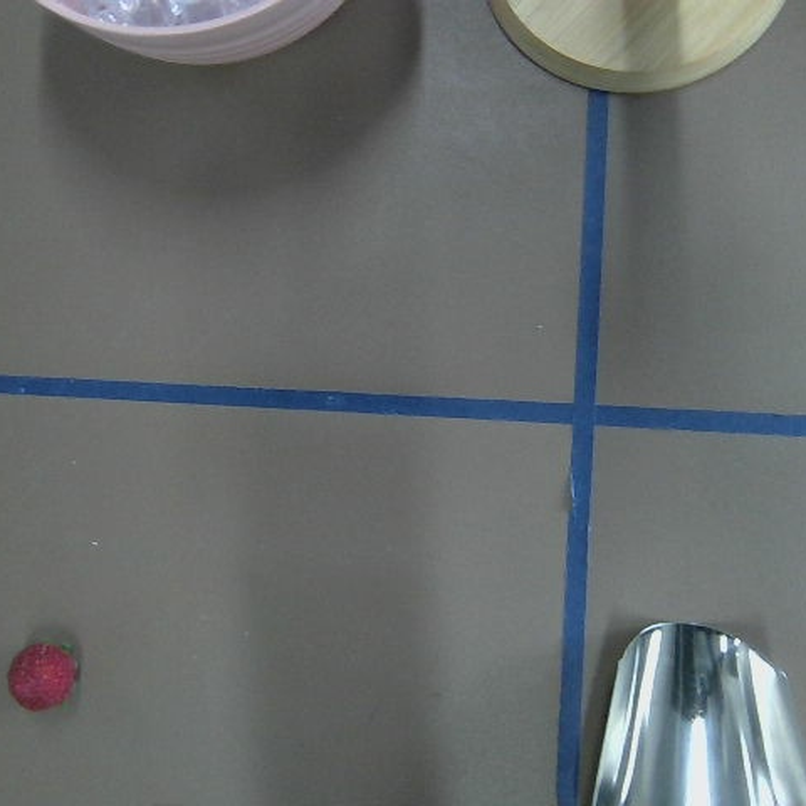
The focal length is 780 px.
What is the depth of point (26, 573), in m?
0.403
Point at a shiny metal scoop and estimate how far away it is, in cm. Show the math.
Pixel: (702, 731)
Endpoints: (608, 714), (791, 714)
Size in the image = 791 - 608 = 183 px
True size: about 8.0 cm
Depth = focal length * true size / size in the image = 780 * 8.0 / 183 = 34.1 cm
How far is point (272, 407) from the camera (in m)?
0.390
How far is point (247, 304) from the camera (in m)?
0.394
